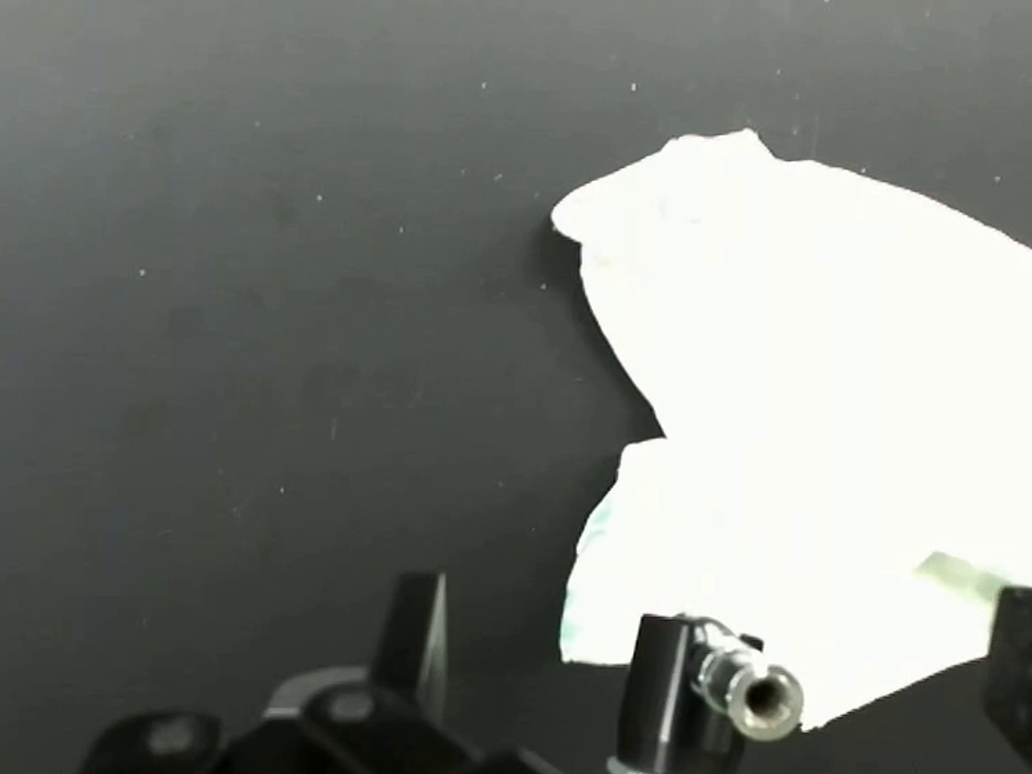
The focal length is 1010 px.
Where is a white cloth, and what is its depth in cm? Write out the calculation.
Position in the image: (835, 326)
Opposite edges: (815, 163), (826, 720)
Size in the image = sqrt((826 - 815)**2 + (720 - 163)**2) = 557 px
True size ~ 21.8 cm
Distance = focal length * true size / size in the image = 1010 * 21.8 / 557 = 39.5 cm
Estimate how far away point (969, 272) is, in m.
0.362
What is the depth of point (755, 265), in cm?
36.0
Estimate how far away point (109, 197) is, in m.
0.339
